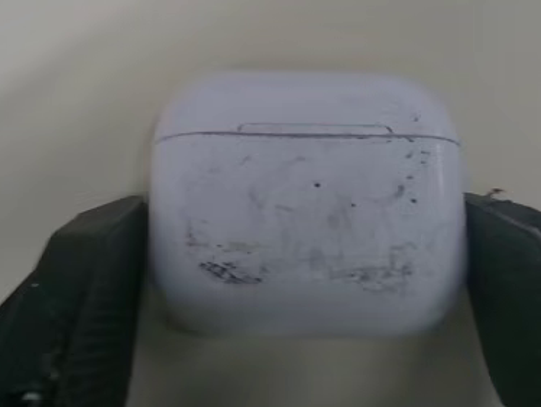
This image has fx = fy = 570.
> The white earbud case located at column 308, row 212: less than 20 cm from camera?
yes
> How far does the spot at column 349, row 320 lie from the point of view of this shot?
About 8.2 cm.
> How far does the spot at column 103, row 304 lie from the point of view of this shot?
It's roughly 7.0 cm from the lens.
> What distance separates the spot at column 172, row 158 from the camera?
Estimated at 8.5 cm.
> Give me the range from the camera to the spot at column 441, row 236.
Around 8.5 cm.
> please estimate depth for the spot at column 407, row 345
9.8 cm.
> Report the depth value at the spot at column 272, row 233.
Roughly 8.2 cm.
